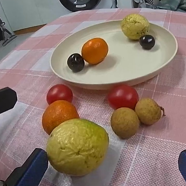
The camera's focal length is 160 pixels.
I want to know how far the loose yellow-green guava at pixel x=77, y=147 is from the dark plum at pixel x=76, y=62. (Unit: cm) 15.9
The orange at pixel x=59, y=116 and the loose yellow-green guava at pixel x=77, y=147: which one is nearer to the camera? loose yellow-green guava
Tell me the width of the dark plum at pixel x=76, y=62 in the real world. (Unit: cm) 2.7
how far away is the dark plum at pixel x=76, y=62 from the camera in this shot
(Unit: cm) 23.6
